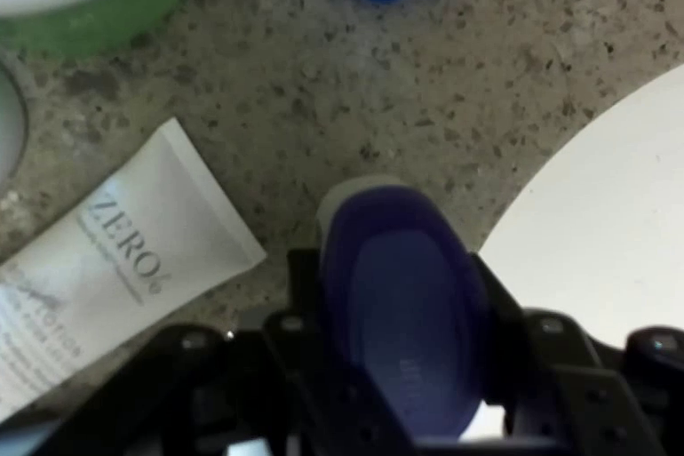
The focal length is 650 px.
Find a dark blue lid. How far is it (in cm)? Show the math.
Location: (405, 298)
Edge pixels: (338, 208), (477, 407)
Span in the image = sqrt((477 - 338)**2 + (407 - 208)**2) = 243 px
Actual span ~ 5.3 cm
Distance = focal length * actual span / span in the image = 650 * 5.3 / 243 = 14.2 cm
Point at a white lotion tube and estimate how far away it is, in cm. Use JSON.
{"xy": [153, 240], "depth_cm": 16.5}
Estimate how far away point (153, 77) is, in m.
0.175
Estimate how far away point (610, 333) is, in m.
0.214
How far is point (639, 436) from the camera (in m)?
0.089
